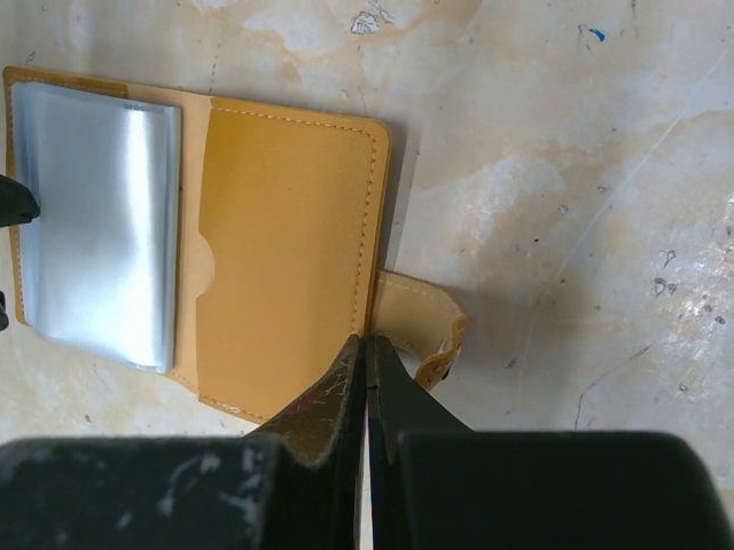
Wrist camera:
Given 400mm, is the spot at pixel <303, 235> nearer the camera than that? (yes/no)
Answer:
Yes.
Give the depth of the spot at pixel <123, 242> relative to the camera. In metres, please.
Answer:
0.175
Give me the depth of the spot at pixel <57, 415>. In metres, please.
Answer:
0.232
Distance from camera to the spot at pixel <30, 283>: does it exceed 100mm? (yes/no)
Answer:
Yes.
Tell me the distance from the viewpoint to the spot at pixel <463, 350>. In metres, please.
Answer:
0.142
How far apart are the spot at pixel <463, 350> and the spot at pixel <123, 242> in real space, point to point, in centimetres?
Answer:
12.2
